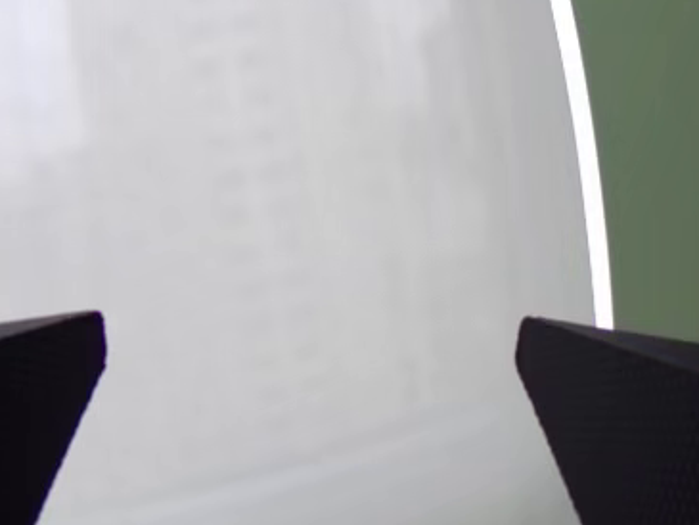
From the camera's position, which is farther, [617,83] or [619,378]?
[617,83]

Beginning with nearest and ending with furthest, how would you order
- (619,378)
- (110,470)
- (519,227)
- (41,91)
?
(619,378)
(41,91)
(110,470)
(519,227)

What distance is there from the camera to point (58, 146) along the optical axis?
45.6 cm

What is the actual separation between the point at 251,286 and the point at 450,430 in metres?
0.236

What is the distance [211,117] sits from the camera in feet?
1.605

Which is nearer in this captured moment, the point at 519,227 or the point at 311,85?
the point at 311,85

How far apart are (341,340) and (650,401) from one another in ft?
1.592

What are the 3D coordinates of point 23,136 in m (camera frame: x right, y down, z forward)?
(-0.245, -0.089, 0.446)

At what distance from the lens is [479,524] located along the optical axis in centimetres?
62.8

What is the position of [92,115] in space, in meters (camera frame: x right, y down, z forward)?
(-0.193, -0.107, 0.460)

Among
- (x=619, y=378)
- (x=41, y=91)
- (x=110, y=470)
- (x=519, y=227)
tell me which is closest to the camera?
(x=619, y=378)

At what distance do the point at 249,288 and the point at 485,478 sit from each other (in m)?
0.306

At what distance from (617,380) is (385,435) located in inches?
20.50

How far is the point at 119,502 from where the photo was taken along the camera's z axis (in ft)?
1.690

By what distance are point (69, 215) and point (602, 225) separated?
48.6 cm

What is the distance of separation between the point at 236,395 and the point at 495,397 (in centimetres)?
24.4

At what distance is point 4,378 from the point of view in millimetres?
76

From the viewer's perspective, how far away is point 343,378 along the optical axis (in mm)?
560

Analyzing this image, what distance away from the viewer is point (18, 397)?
79 mm

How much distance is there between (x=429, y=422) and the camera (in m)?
0.593

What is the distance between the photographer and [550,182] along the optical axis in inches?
23.51

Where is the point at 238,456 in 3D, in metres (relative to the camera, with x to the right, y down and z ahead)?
(-0.092, 0.168, 0.541)
